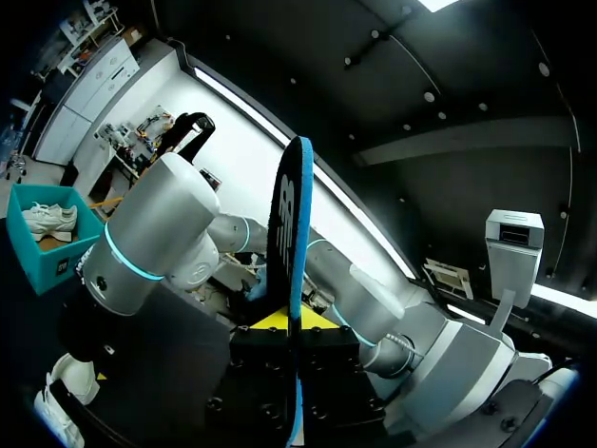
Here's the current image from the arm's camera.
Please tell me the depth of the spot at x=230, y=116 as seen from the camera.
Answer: 2.832 m.
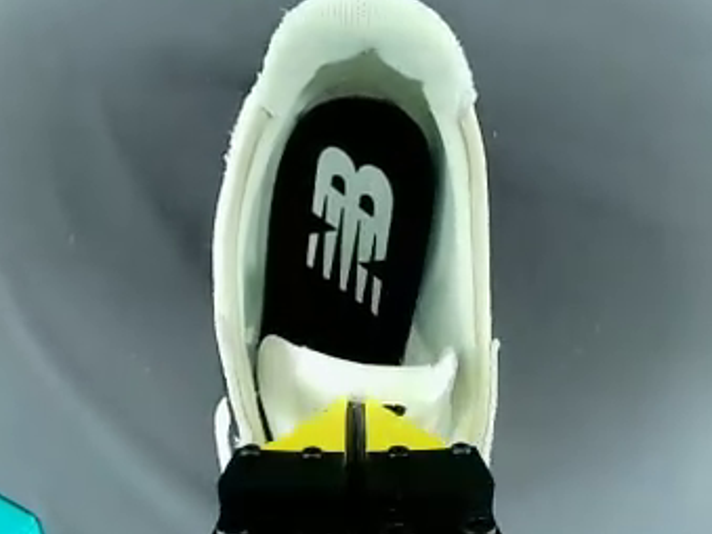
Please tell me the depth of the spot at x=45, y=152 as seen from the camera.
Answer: 0.190 m.
